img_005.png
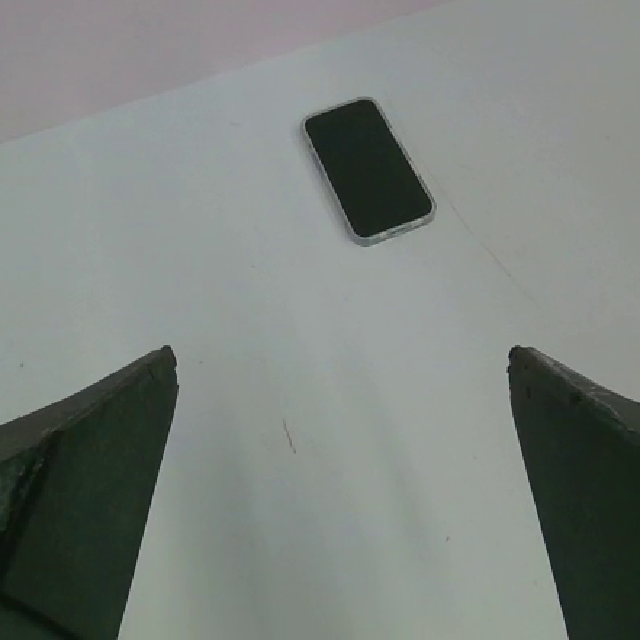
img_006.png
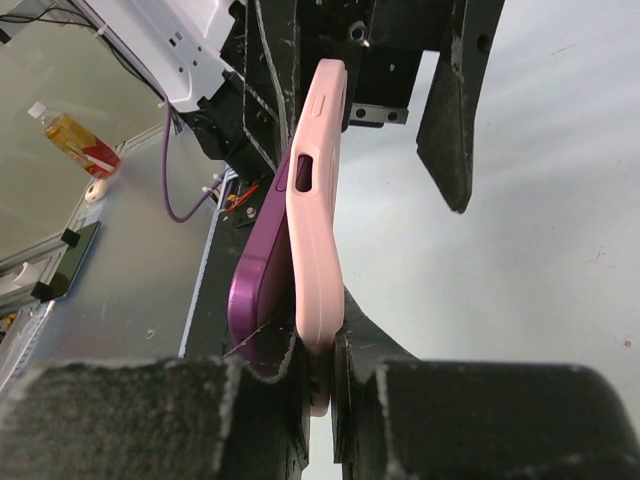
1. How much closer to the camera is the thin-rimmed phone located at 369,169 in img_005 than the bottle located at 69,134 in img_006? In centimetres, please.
30.3 cm.
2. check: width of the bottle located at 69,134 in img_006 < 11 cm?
Yes.
